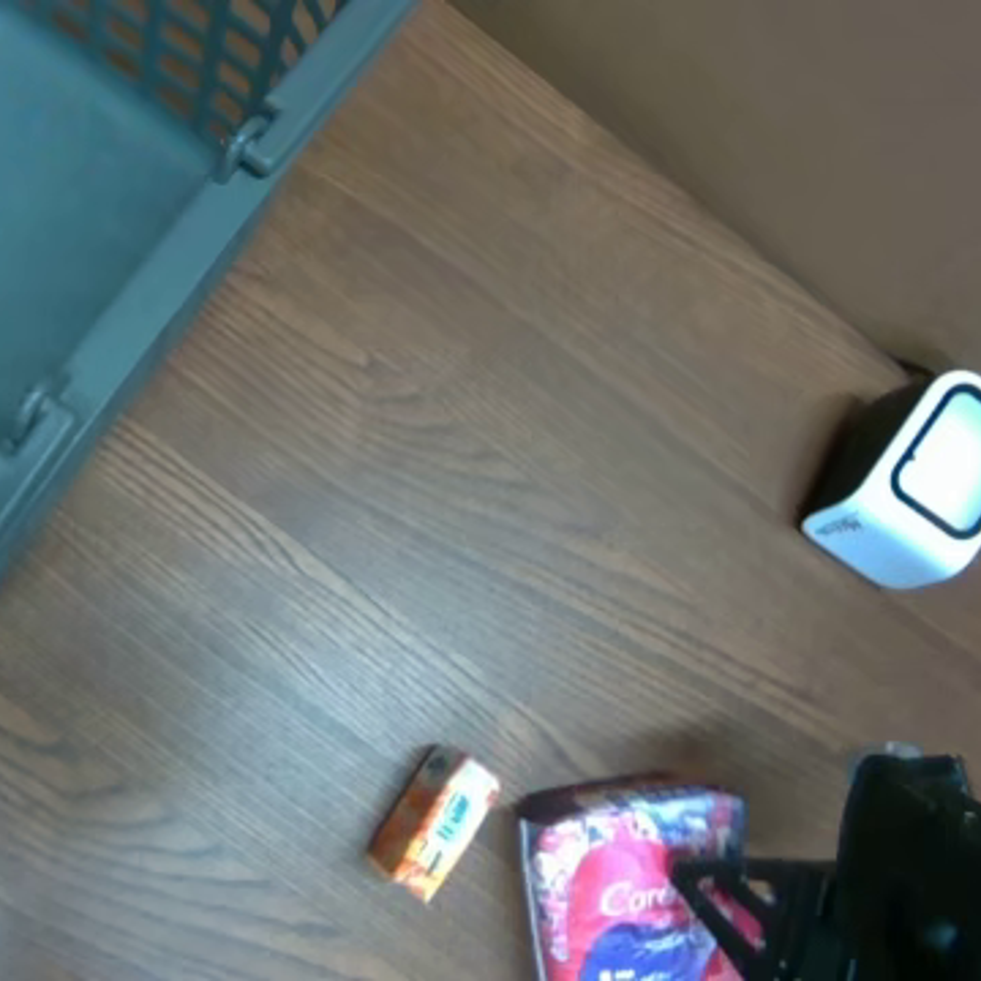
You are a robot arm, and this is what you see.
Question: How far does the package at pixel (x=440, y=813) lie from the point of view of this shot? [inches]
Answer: 18.3 in from the camera.

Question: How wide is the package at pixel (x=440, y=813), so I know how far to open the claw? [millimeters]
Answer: The package at pixel (x=440, y=813): about 42 mm.

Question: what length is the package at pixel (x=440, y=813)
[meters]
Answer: 0.073 m or so.

